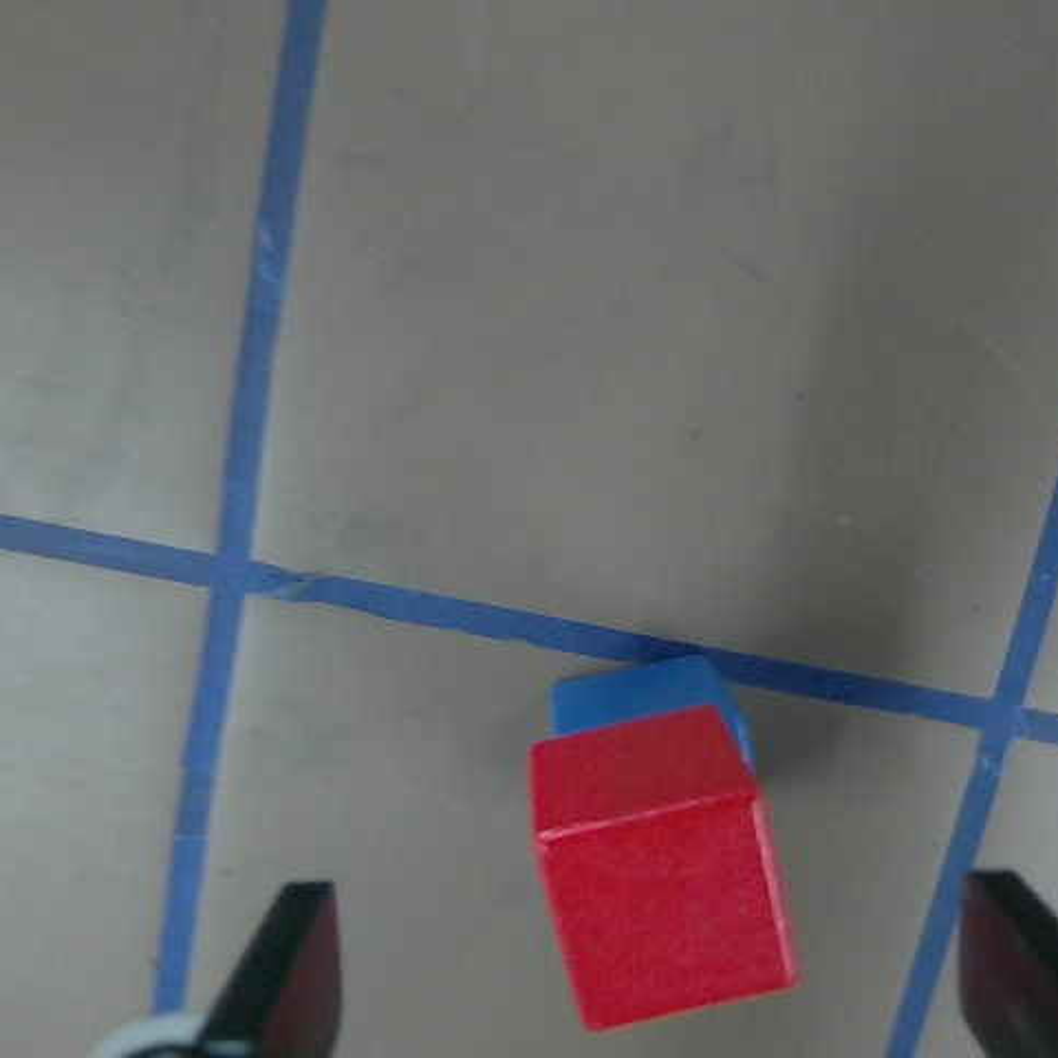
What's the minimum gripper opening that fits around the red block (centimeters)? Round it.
5
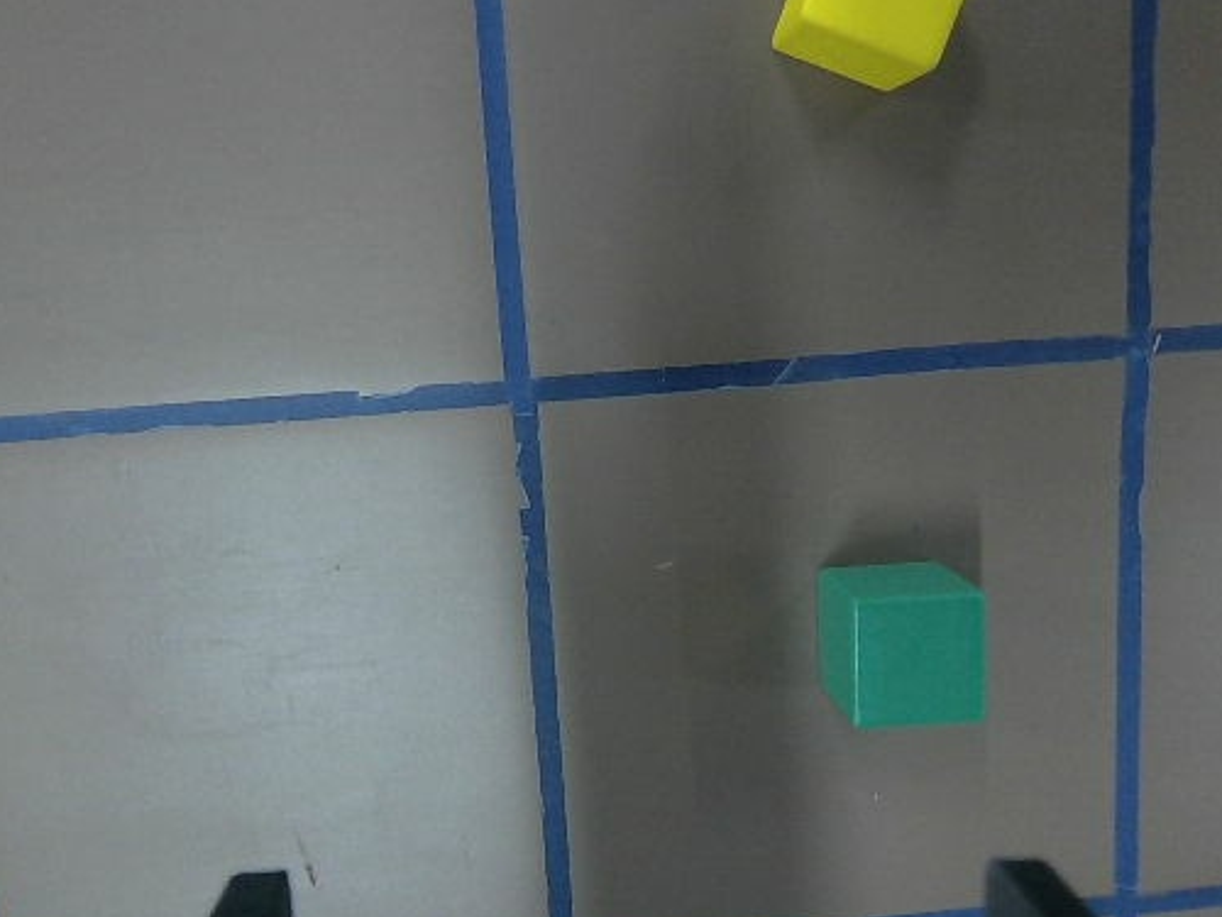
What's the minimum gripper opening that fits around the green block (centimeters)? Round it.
6
